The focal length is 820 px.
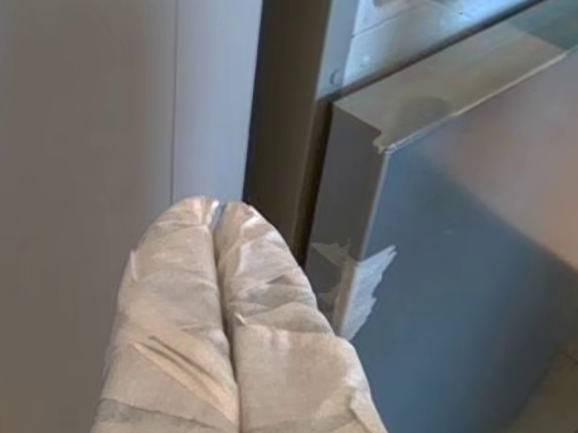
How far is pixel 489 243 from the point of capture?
76.6 centimetres

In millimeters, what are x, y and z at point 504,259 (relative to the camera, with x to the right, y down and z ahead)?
(196, 43, 825)

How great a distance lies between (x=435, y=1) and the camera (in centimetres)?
61.0

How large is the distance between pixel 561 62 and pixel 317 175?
196 mm

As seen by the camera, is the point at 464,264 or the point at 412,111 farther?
the point at 464,264

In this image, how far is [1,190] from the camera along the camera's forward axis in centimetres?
42.2

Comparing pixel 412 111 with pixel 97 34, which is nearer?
pixel 97 34

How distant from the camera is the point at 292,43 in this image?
545mm

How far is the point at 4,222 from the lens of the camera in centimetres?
43.5

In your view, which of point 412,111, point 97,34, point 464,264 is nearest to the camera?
point 97,34

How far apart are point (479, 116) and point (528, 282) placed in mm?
377

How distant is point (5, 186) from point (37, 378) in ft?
0.565

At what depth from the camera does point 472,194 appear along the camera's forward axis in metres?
0.675

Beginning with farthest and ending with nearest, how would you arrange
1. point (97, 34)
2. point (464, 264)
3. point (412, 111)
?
1. point (464, 264)
2. point (412, 111)
3. point (97, 34)

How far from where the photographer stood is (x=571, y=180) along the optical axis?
0.833 metres

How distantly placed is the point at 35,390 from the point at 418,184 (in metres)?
0.300

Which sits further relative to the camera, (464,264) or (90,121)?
(464,264)

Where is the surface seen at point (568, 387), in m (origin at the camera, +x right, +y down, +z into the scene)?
(0.443, 0.281, 1.426)

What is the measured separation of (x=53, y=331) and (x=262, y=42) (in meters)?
0.236

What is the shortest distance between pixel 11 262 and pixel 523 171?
44.1 cm

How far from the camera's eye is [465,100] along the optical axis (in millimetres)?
588

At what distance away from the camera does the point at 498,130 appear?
0.637 m

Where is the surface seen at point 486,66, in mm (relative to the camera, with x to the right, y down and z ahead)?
(133, -105, 622)
